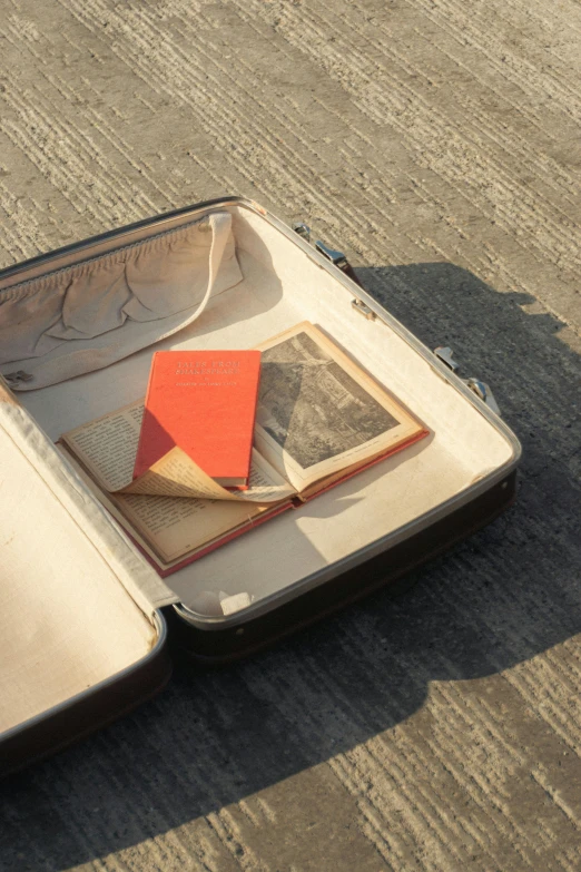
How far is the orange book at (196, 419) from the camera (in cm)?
257.3
